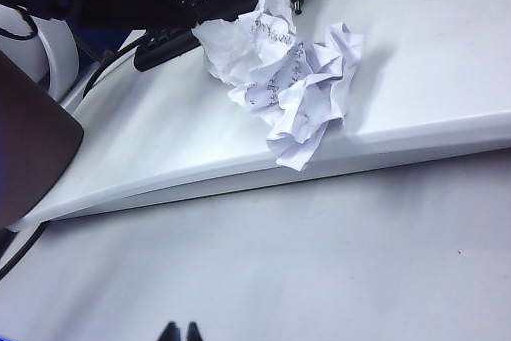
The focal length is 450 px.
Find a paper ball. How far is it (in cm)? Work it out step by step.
Position in the image: (284, 73)
Edges: (241, 105), (341, 23)
Size in the image = sqrt((341 - 241)**2 + (105 - 23)**2) = 129 px
Physical size ~ 7.4 cm
Depth = focal length * physical size / size in the image = 450 * 7.4 / 129 = 25.8 cm
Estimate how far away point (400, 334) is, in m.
0.213
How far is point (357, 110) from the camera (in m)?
0.249
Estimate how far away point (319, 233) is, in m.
0.284
